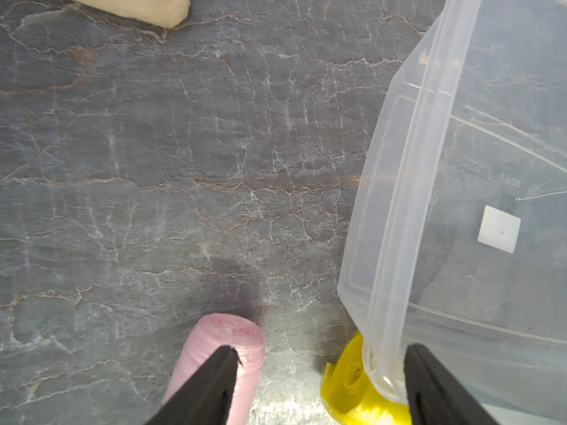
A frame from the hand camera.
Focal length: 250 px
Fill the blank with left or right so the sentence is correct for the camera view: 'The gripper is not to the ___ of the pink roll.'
left

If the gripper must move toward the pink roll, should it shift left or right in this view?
left

